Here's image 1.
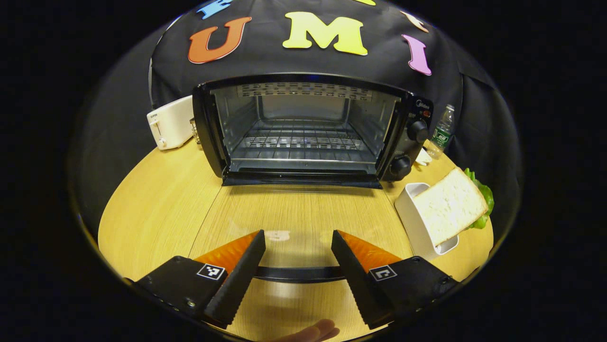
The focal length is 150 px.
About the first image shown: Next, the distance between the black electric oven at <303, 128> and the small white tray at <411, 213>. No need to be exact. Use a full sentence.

As the crow flies, the black electric oven at <303, 128> to the small white tray at <411, 213> is 297 millimetres.

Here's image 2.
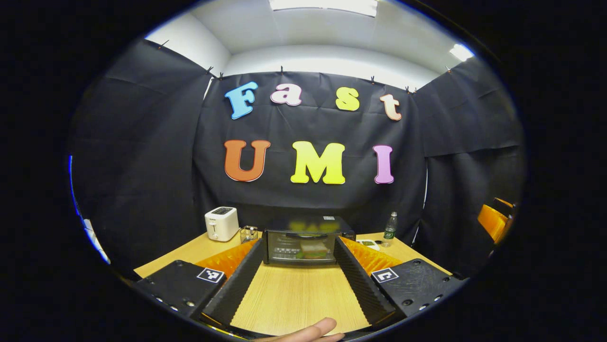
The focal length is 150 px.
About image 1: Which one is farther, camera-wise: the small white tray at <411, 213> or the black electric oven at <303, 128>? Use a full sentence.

Ranking the small white tray at <411, 213> and the black electric oven at <303, 128> by depth, the farther comes out as the black electric oven.

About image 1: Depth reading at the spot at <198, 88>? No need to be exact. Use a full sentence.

The spot at <198, 88> appears at a camera distance of 121 millimetres.

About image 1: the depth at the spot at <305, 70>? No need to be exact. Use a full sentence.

Relative to the camera, the spot at <305, 70> sits at a depth of 423 millimetres.

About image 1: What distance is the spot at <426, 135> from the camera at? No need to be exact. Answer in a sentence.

The distance between the camera and the spot at <426, 135> comes out to 151 millimetres.

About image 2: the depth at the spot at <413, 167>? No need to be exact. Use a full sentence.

Relative to the camera, the spot at <413, 167> sits at a depth of 850 millimetres.

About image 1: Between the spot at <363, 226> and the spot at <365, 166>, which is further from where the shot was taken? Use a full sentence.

Comparing the spot at <363, 226> and the spot at <365, 166>, the more distant object is the spot at <365, 166>.

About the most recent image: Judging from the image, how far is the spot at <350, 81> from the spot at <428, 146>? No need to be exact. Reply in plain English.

Straight-line distance, the spot at <350, 81> to the spot at <428, 146>: 837 millimetres.

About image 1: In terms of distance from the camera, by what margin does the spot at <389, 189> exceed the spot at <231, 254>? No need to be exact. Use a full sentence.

Along the viewing axis, the spot at <389, 189> lies beyond the spot at <231, 254> by 157 millimetres.

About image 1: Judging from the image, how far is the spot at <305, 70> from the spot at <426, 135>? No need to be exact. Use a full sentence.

Measured point to point, the spot at <305, 70> and the spot at <426, 135> are 481 millimetres apart.

